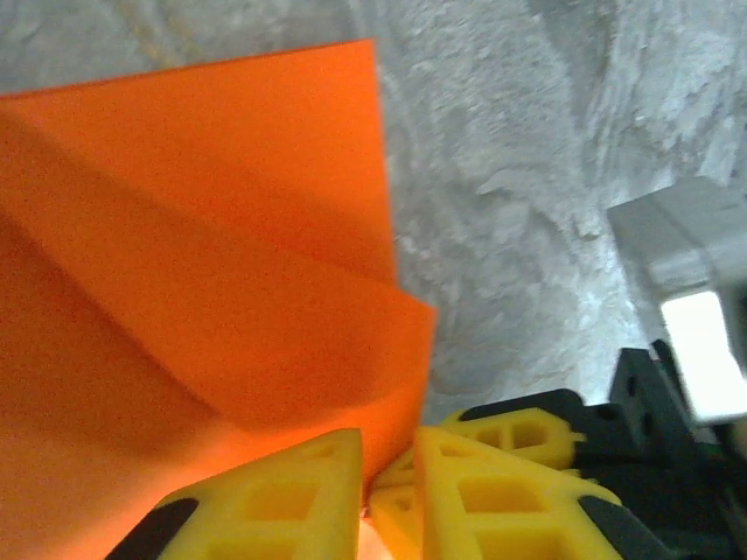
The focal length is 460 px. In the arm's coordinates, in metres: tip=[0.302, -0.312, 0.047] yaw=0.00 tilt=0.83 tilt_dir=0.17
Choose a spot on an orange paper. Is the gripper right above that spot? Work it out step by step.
Orange paper: pixel (206, 315)
Going straight down, the gripper lands at: (308, 404)
Error right in the image ≈ -0.021 m
Error up in the image ≈ 0.029 m
Image right, in the arm's axes = (cos(yaw), sin(yaw)) = (cos(0.00), sin(0.00)) = (1.000, 0.000)
Image up, in the arm's axes = (-sin(yaw), cos(yaw)) = (0.000, 1.000)
Move = error right × image right + error up × image up = -0.021 × (1.000, 0.000) + 0.029 × (0.000, 1.000) = (-0.021, 0.029) m
New position = tip + move = (0.302, -0.312) + (-0.021, 0.029) = (0.281, -0.283) m
Length of the move = √((-0.021)² + 0.029²) = 0.036 m
Lined up (within 0.02 m)? 0.036 ≥ 0.02, so no
